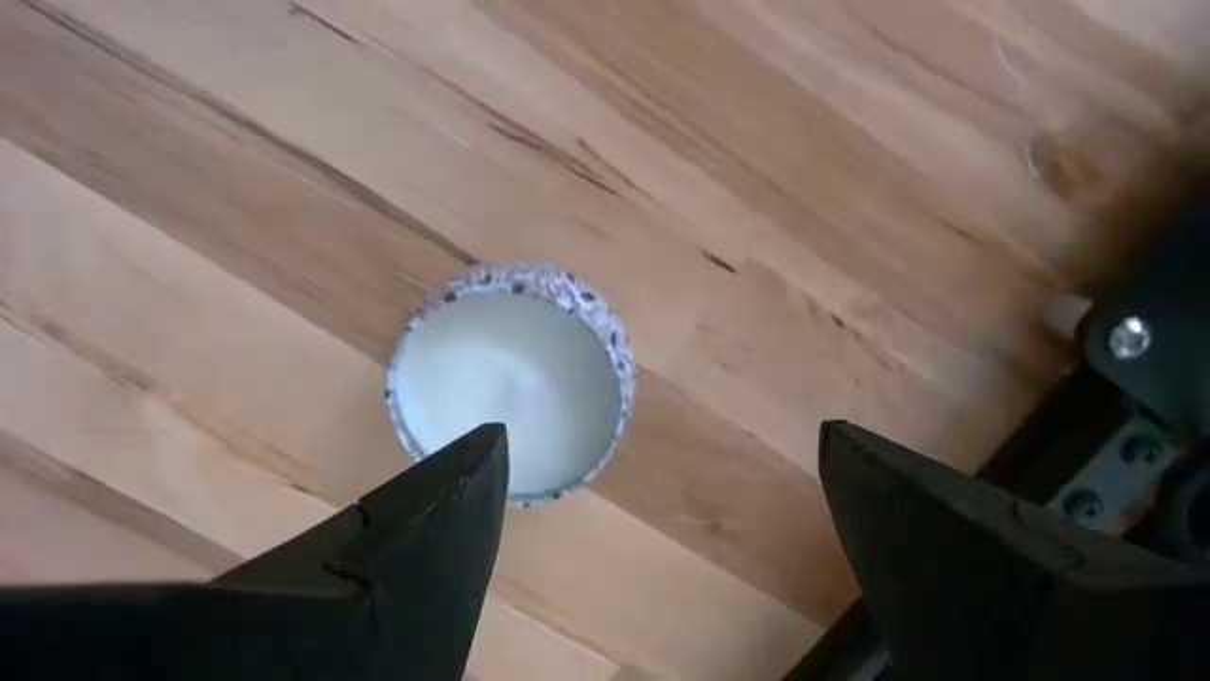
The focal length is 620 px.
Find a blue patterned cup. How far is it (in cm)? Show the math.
Pixel: (511, 358)
Edges: (406, 329), (626, 423)
Size in the image = sqrt((626 - 406)^2 + (423 - 329)^2) = 239 px
Real size ≈ 5.7 cm
Depth = focal length * real size / size in the image = 620 * 5.7 / 239 = 14.8 cm
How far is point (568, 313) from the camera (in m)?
0.144
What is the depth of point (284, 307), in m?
0.180
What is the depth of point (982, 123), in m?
0.163
